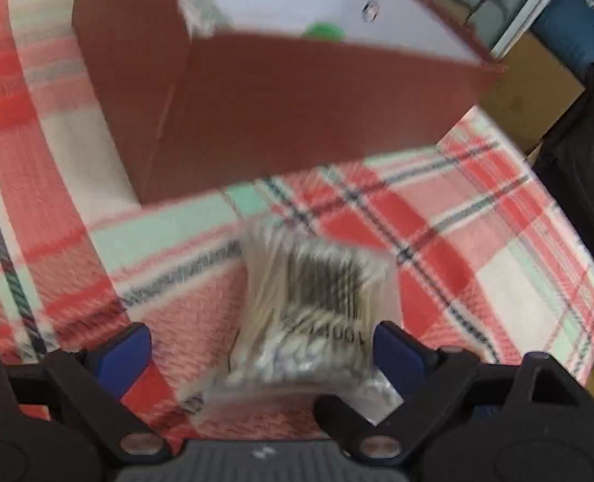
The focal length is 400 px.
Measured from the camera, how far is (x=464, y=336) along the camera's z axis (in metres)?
0.22

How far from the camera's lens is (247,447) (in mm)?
61

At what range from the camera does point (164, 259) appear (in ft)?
0.57

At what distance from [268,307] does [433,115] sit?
0.705 ft

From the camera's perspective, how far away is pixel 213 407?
14.5 cm

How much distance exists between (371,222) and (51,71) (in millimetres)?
226

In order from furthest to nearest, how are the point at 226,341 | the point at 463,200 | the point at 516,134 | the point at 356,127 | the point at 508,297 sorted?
the point at 516,134
the point at 463,200
the point at 508,297
the point at 356,127
the point at 226,341

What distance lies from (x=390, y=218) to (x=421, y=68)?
97 millimetres

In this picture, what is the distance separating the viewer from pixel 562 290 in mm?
304

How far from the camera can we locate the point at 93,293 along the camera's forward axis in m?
0.15

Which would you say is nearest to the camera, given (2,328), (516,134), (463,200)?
(2,328)

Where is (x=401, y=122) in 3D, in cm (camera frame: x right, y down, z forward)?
(7.4, -8.2, 26.7)

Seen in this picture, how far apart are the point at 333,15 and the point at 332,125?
0.24 m

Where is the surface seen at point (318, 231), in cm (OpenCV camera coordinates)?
(1.2, -0.5, 22.3)

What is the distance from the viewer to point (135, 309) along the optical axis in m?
0.15

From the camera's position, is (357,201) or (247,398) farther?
(357,201)

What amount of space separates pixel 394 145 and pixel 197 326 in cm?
21.0

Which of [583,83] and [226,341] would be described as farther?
[583,83]

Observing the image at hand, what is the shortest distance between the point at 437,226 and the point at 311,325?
16.2 cm

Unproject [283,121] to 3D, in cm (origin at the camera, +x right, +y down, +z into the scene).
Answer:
(-0.6, -5.7, 18.8)

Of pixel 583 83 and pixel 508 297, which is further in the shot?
pixel 583 83

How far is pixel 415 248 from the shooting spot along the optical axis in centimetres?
24.8

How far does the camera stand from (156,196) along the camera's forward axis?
184mm
